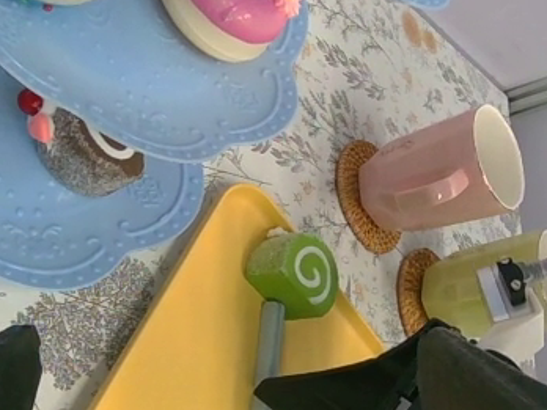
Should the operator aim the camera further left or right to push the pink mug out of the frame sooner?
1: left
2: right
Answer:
1
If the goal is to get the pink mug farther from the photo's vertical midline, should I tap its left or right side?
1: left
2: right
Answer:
1
